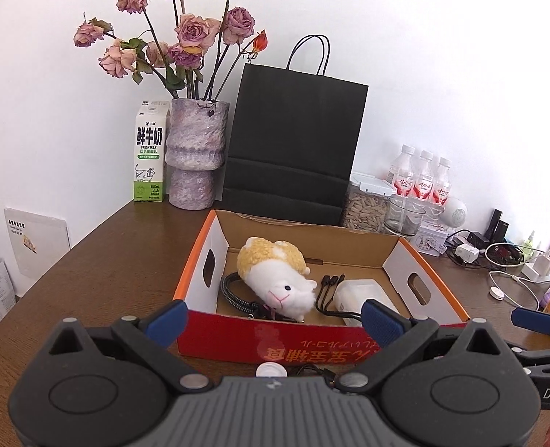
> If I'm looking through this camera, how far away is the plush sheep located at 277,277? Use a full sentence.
Relative to the camera, the plush sheep located at 277,277 sits at a depth of 29.7 cm.
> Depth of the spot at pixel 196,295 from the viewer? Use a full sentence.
From the viewpoint of this photo, the spot at pixel 196,295 is 26.5 cm away.
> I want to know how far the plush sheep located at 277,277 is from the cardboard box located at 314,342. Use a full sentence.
A straight line from the plush sheep located at 277,277 to the cardboard box located at 314,342 would be 8.8 cm long.
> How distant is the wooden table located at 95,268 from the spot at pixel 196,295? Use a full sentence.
distance from the spot at pixel 196,295 to the wooden table located at 95,268 is roughly 20.3 cm
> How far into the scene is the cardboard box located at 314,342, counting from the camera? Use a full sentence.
The camera depth at the cardboard box located at 314,342 is 23.4 cm.
